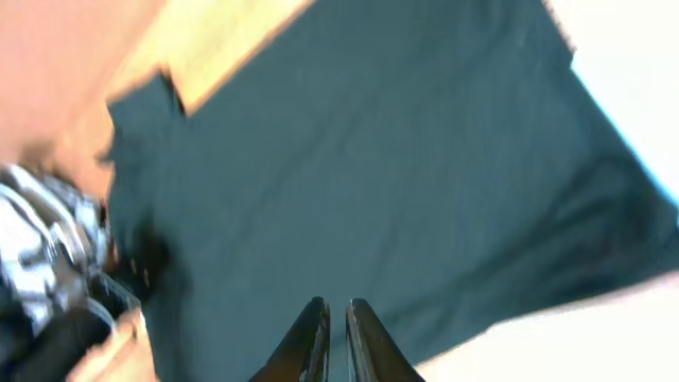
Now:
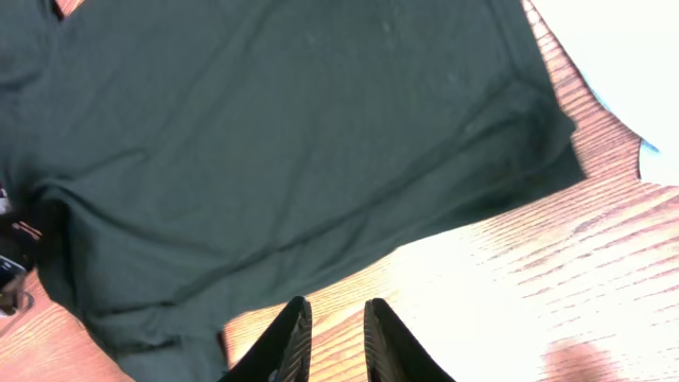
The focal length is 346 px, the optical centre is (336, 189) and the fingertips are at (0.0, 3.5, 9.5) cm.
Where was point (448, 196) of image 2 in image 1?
[546, 275]
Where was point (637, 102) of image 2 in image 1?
out of view
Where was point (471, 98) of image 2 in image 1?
[558, 181]
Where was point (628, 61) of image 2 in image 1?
out of view
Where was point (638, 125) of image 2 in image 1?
out of view
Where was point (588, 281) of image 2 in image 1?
out of view
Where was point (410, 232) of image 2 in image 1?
[508, 308]
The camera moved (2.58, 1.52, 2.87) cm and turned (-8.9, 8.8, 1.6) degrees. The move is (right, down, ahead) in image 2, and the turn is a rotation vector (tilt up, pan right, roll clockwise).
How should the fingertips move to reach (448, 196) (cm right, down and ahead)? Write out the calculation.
Same point in image 1: (546, 275)
Lens distortion: small, but the point shifts too little to triangulate reliably
Depth ~ 26.2 cm
Right of the camera = (x - centre x) * depth / focal length = (448 - 336) * 26.2 / 346 = 8.5 cm
Down from the camera = (y - centre y) * depth / focal length = (196 - 189) * 26.2 / 346 = 0.5 cm
From the fingertips = (right, down, depth) - fingertips = (8.5, 0.5, 26.2) - (0.0, 3.5, 9.5) = (8.5, -3.0, 16.7) cm
Is that point where the fingertips would close? no
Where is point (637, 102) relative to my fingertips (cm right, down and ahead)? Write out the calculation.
Same point in image 1: out of view, so can't triangulate
Depth ~ 20.0 cm
Right of the camera ~ 17.6 cm
Down from the camera ~ -5.1 cm
From the fingertips = (right, down, depth) - fingertips = (17.6, -5.1, 20.0) - (0.0, 3.5, 9.5) = (17.6, -8.6, 10.5) cm
Is that point where the fingertips would close? no
